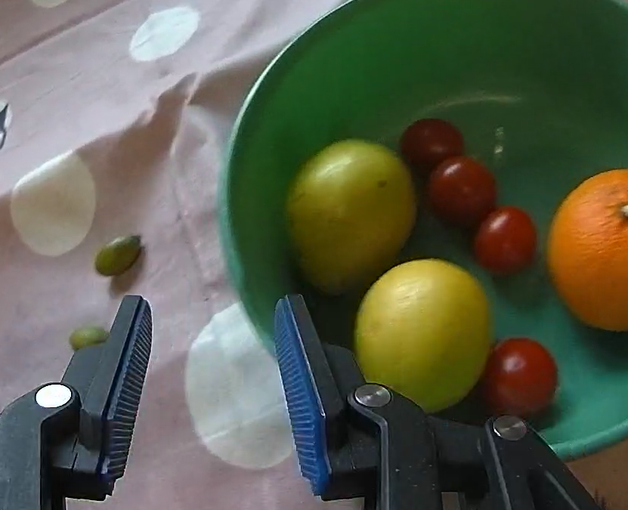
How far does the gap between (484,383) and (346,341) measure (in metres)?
0.062

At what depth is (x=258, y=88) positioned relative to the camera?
0.180m

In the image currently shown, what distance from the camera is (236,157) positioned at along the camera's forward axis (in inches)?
6.68

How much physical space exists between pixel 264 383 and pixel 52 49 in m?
0.392

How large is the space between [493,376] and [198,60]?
11.20 inches

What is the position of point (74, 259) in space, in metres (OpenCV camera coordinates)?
(-0.145, 0.006, 0.258)

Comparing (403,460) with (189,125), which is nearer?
(403,460)

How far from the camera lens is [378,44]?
0.206 m

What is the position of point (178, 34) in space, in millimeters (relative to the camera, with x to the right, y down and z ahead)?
(-106, -179, 337)

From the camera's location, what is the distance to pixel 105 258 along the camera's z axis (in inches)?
9.47

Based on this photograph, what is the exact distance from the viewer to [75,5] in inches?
14.92

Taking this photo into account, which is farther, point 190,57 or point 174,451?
point 190,57

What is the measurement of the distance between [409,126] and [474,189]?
4.9cm

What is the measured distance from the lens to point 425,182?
22.3 cm

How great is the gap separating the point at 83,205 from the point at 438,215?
206 mm

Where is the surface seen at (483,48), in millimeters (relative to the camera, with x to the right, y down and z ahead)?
(90, -98, 208)

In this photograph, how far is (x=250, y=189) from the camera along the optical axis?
17.6 centimetres

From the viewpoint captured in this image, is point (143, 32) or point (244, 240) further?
point (143, 32)

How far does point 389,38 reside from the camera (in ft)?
0.675

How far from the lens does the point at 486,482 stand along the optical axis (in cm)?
7.5

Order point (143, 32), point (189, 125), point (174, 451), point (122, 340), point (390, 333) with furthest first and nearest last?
point (143, 32) > point (189, 125) > point (174, 451) > point (390, 333) > point (122, 340)

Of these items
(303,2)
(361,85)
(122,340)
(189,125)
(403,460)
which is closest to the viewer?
(403,460)

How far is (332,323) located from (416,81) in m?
0.126
